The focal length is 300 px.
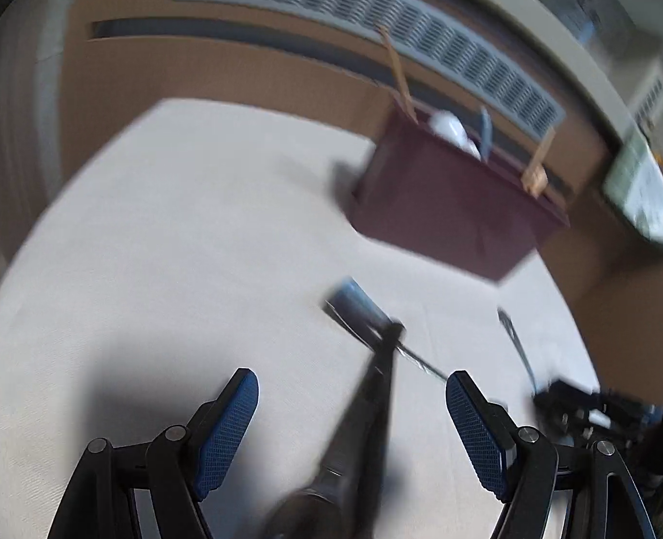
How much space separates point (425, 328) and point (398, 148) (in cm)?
12.6

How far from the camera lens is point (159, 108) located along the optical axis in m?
0.283

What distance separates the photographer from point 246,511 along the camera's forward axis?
90 millimetres

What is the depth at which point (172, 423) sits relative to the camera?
10.5 centimetres

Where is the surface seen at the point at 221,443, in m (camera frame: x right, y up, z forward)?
(-0.034, -0.051, 0.073)

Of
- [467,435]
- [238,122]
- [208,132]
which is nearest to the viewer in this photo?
[467,435]

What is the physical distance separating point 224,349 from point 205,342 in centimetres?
1.0

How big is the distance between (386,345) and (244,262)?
0.335ft

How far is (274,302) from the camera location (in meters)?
0.169

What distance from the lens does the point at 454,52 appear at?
11.35 inches

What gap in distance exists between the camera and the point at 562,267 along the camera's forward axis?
23.04 inches

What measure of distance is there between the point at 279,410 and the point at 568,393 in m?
0.233

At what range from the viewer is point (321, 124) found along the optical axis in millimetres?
372

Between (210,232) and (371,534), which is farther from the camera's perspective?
(210,232)

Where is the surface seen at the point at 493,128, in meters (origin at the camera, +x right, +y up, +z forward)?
(0.241, 0.220, 0.368)

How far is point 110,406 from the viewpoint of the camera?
0.096m

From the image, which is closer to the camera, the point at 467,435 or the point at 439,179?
the point at 467,435

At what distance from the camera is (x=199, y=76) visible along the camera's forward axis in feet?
0.996

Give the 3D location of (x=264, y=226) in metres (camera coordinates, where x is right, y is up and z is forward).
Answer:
(-0.048, 0.031, 0.208)

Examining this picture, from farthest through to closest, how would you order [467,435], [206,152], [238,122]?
[238,122], [206,152], [467,435]

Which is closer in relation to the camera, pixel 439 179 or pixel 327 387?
pixel 327 387

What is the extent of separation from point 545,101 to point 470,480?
19.60 inches

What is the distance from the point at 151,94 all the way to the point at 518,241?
48.2cm
